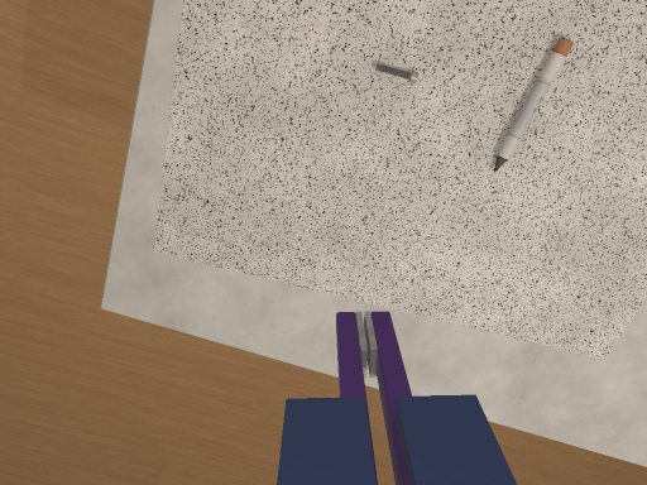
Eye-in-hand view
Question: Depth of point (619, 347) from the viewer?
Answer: Looks like 0.487 m.

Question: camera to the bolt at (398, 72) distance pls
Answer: Its depth is about 0.363 m.

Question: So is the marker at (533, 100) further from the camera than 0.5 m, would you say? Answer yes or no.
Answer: no

